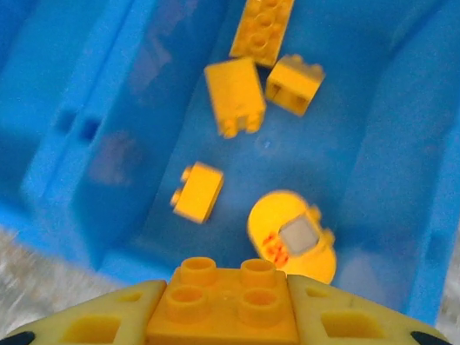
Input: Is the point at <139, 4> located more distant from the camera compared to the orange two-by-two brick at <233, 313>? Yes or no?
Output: Yes
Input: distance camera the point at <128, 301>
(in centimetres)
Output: 7.7 centimetres
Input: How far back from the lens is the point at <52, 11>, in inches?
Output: 10.5 inches
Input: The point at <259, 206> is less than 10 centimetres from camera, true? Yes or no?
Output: No
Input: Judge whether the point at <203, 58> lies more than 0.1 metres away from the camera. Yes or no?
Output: Yes
